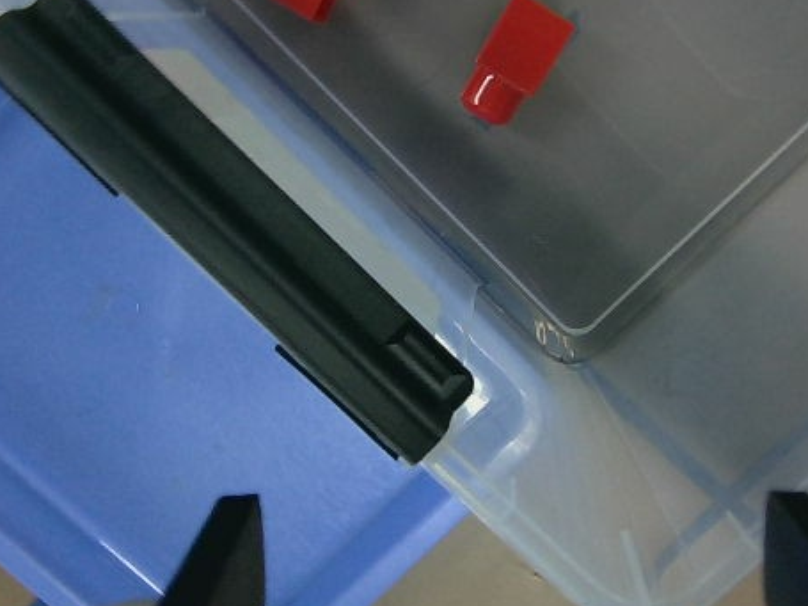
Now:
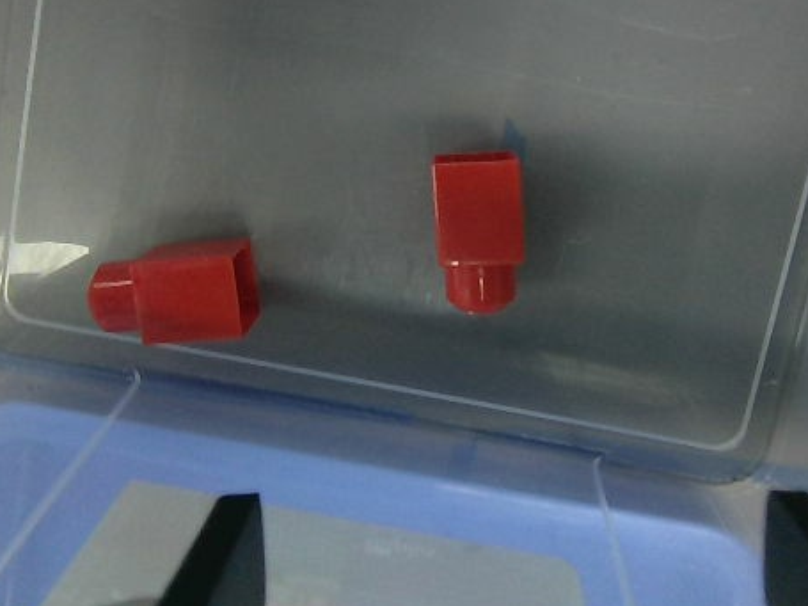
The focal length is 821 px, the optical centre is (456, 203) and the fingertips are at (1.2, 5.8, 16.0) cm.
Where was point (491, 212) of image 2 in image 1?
[534, 48]
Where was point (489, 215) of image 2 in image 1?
[530, 50]
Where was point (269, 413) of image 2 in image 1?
[280, 95]
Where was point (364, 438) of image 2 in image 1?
[335, 156]
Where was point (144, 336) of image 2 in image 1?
out of view
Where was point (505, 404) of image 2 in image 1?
[444, 204]
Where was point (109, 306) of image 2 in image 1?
out of view
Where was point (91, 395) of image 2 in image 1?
out of view
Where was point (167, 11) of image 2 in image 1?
out of view
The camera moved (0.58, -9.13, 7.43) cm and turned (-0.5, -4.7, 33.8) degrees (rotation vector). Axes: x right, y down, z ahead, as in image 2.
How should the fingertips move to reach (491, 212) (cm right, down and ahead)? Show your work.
In image 1: (534, 48)
Lens distortion: small
Without the rotation = (534, 48) rotated by (0.5, 4.7, -33.8) degrees = (496, 3)
Parallax in y = 3 - 212 = -209 px
Pixels from centre = 3 - 203 = -200 px
Depth = (focal length * move down - pixels from centre * move ahead) / parallax = (821 * (-9.13) - (-200) * 7.43) / (-209) = (-7495.73 - (-1486)) / (-209) = -6009.73 / (-209) = 28.8 cm
Right of the camera = (x - centre x) * depth / focal length = (491 - 456) * 28.8 / 821 = 1.2 cm
Down from the camera = (y - centre y) * depth / focal length = (212 - 203) * 28.8 / 821 = 0.3 cm
From the fingertips = (right, down, depth) - fingertips = (1.2, 0.3, 28.8) - (1.2, 5.8, 16.0) = (0.0, -5.5, 12.8) cm
Is that point where the fingertips would close? no
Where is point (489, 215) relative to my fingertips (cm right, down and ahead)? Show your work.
In image 1: (530, 50)
Lens distortion: small
Without the rotation = (530, 50) rotated by (0.5, 4.7, -33.8) degrees = (494, 7)
Parallax in y = 7 - 215 = -208 px
Pixels from centre = 7 - 203 = -196 px
Depth = (focal length * move down - pixels from centre * move ahead) / parallax = (821 * (-9.13) - (-196) * 7.43) / (-208) = (-7495.73 - (-1456.28)) / (-208) = -6039.45 / (-208) = 29.0 cm
Right of the camera = (x - centre x) * depth / focal length = (489 - 456) * 29.0 / 821 = 1.2 cm
Down from the camera = (y - centre y) * depth / focal length = (215 - 203) * 29.0 / 821 = 0.4 cm
From the fingertips = (right, down, depth) - fingertips = (1.2, 0.4, 29.0) - (1.2, 5.8, 16.0) = (0.0, -5.4, 13.0) cm
Is that point where the fingertips would close? no
